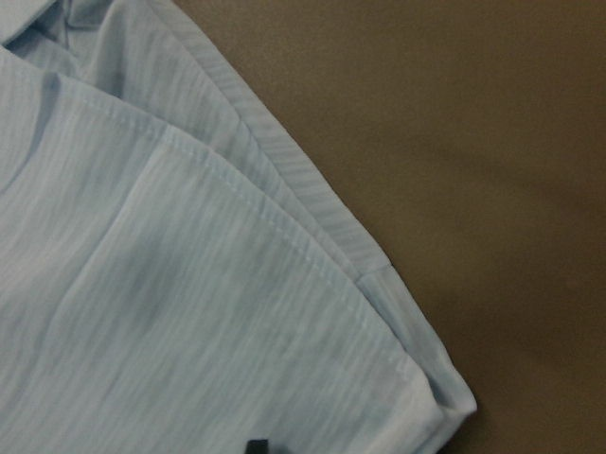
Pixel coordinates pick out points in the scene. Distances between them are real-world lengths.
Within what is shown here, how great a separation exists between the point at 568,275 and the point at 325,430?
0.097m

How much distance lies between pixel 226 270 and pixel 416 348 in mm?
74

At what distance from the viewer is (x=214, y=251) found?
0.168 metres

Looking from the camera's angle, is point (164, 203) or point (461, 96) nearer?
point (461, 96)

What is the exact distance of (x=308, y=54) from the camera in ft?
0.540

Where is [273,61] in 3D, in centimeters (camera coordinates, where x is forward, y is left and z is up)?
(16.7, 1.2, 6.3)

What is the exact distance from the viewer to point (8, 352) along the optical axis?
0.621 ft

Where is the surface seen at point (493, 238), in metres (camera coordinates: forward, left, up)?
(0.146, -0.063, -0.004)

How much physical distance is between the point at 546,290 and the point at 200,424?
5.18 inches

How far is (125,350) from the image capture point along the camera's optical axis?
0.174m

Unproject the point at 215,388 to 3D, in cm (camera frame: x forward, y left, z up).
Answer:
(16.4, 3.3, -6.1)

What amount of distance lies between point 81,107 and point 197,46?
0.187 ft

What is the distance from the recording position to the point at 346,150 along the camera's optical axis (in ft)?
0.523

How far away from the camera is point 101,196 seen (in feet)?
0.595

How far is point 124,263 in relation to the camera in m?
0.176

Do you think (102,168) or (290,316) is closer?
(290,316)

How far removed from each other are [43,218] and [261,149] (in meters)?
0.102

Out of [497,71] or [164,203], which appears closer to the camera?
[497,71]

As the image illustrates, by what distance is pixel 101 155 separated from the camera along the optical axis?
18.2 centimetres

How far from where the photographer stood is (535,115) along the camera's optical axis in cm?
14.5

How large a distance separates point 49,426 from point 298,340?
0.372 feet
